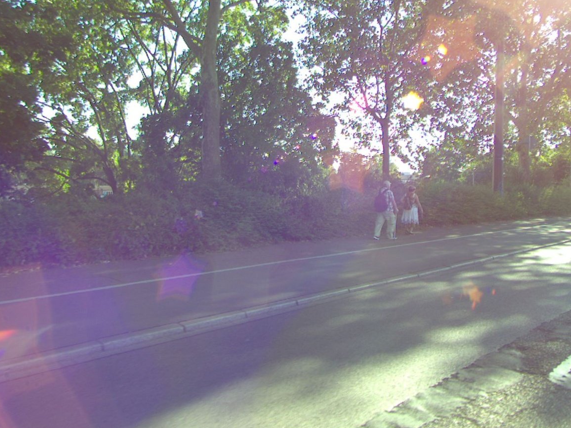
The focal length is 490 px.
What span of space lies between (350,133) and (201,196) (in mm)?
9384

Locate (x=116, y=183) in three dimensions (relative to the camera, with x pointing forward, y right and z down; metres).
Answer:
(19.68, -6.98, -1.20)

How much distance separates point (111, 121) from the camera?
1900cm

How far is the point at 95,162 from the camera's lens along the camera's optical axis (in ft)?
69.4

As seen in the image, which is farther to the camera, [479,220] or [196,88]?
[479,220]

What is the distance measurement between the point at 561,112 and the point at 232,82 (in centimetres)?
2711

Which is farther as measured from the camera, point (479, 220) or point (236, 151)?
point (479, 220)

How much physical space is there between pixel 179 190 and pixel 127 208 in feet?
6.01

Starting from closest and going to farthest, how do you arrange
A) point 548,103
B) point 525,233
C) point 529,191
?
1. point 525,233
2. point 529,191
3. point 548,103

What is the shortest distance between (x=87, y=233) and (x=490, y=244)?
10.0 meters

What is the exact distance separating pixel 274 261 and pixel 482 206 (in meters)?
15.1

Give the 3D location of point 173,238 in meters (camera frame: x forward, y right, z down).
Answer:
(10.12, -2.35, 0.50)

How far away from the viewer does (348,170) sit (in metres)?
18.5

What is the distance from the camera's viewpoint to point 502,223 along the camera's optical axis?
2024 cm

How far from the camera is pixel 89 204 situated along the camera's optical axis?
9.67 meters

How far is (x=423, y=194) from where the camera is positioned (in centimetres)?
1807

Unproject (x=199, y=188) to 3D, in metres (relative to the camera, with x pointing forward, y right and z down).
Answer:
(11.48, -2.04, -0.59)

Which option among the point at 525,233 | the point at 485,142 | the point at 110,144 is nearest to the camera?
the point at 525,233

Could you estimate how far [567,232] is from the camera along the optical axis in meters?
17.6

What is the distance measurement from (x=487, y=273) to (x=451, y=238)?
17.1 feet

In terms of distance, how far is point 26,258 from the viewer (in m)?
8.06

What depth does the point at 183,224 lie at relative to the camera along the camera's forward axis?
10398 mm
